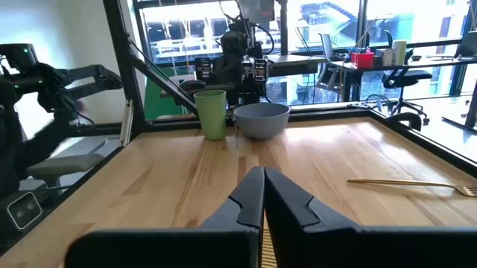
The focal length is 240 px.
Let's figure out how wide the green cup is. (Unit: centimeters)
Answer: 7.2
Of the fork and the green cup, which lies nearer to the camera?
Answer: fork
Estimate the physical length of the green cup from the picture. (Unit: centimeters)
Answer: 13.7
